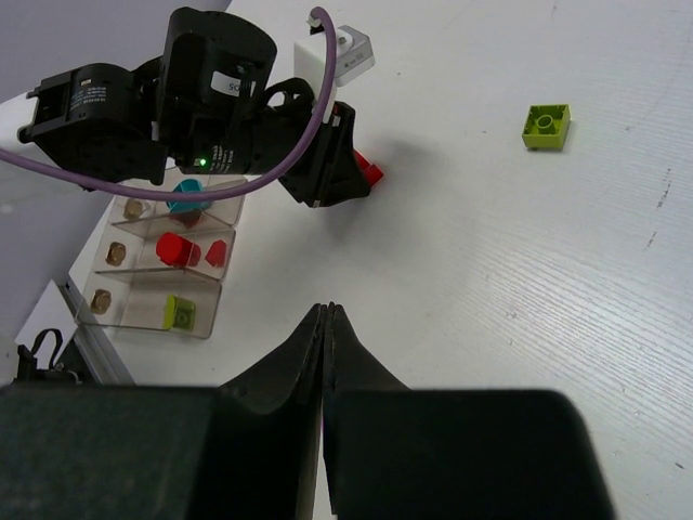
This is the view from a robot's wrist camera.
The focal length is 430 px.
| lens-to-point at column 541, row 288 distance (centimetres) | 35 |
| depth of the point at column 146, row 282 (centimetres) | 66 |
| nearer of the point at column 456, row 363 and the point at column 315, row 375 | point at column 315, row 375 |
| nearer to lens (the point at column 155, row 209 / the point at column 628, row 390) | point at column 628, row 390 |
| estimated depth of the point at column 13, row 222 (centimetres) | 77 |
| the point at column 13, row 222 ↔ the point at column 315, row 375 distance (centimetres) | 92 |
